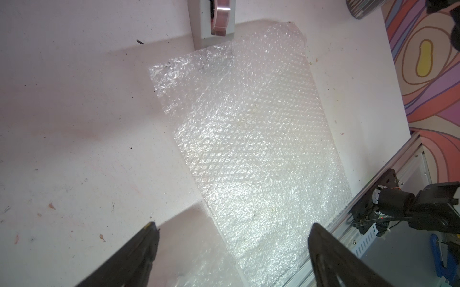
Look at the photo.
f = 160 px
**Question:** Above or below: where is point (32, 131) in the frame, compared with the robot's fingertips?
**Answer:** Point (32, 131) appears above the robot's fingertips in the frame.

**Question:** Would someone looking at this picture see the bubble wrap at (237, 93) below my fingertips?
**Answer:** No.

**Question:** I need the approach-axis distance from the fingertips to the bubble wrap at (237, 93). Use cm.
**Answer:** Estimated 21 centimeters.

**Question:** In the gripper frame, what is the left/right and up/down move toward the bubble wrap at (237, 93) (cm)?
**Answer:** Shift it 1 centimeter right and 3 centimeters up.

